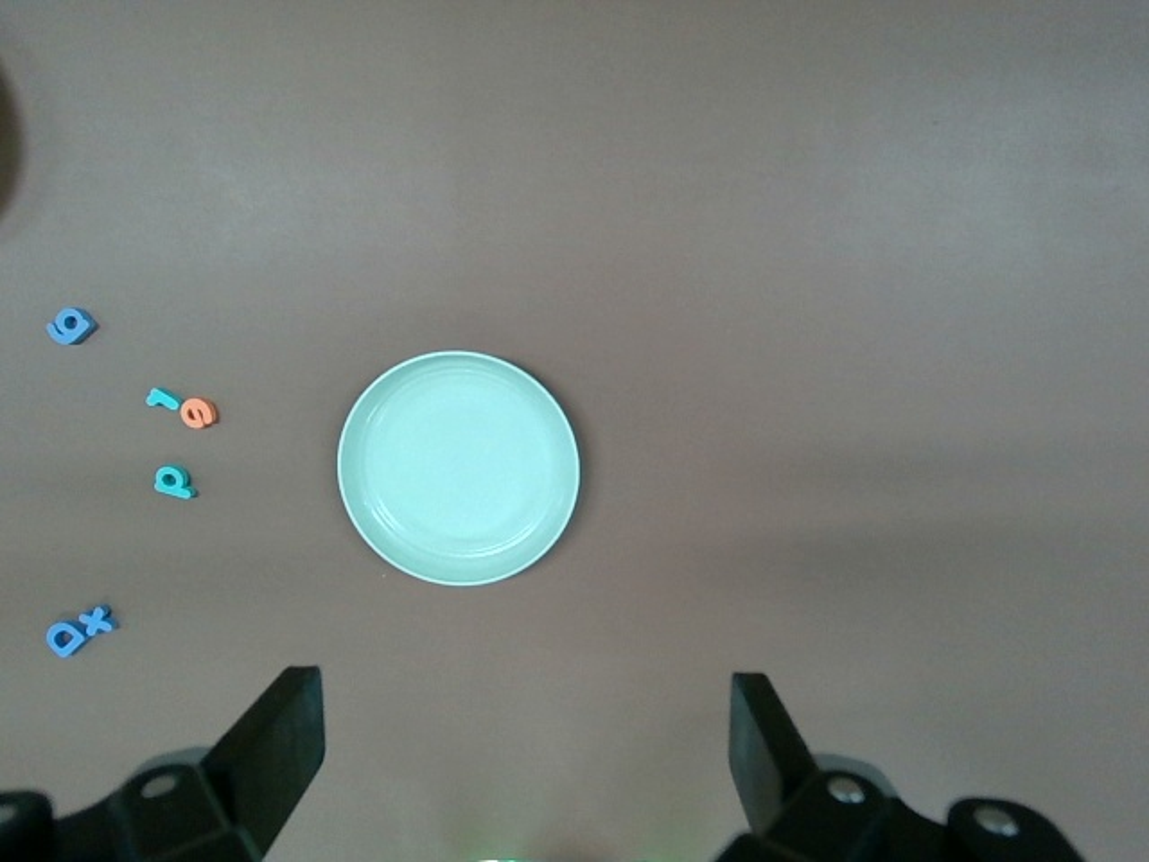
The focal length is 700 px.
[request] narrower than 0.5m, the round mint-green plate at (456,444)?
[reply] yes
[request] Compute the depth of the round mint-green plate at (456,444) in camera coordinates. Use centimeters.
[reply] about 58.6cm
